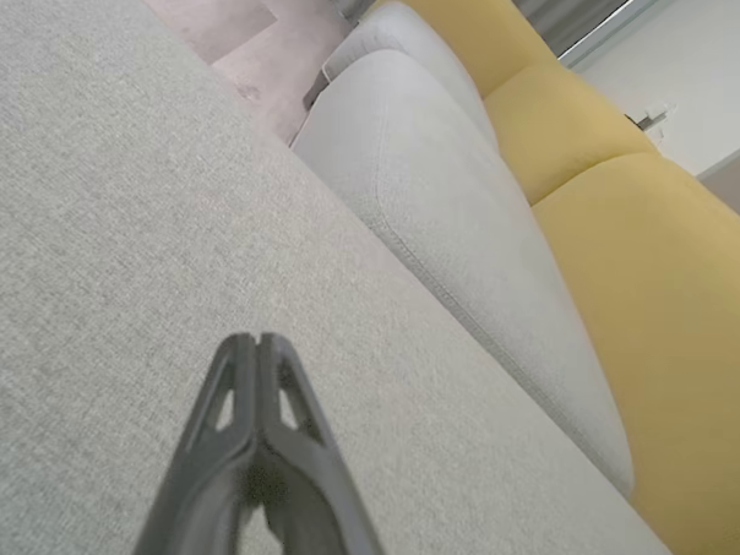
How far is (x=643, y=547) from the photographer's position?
0.496 m

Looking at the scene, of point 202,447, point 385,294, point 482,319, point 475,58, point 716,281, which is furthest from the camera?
point 475,58

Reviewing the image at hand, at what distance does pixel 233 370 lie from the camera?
91 millimetres

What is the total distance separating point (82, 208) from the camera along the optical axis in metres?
0.202

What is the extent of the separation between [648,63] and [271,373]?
9.917ft

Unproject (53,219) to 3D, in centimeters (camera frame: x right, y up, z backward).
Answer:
(-10.6, 2.0, -18.8)

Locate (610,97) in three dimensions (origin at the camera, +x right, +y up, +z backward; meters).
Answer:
(0.987, 0.753, -2.753)

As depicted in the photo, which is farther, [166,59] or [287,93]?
[287,93]

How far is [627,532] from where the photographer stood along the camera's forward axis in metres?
0.482

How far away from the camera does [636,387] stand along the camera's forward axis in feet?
3.388

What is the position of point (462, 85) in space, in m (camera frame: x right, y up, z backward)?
(0.296, 0.639, -2.106)

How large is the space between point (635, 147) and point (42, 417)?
179.8 cm

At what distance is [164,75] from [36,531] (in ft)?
0.885

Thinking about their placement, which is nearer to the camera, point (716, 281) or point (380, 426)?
point (380, 426)

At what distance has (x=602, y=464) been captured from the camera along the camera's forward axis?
0.784 meters

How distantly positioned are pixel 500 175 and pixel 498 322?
0.641m

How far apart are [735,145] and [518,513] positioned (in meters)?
1.921

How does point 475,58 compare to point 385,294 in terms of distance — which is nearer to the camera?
point 385,294

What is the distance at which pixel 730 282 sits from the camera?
1.097 metres

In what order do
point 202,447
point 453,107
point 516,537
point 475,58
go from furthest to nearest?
point 475,58 > point 453,107 > point 516,537 > point 202,447

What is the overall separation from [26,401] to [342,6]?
373.7cm

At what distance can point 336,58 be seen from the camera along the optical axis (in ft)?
6.033

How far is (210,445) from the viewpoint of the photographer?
0.075 m
